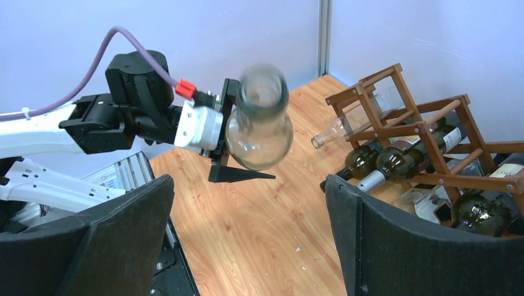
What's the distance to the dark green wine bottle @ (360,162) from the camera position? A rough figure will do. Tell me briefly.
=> 60 centimeters.
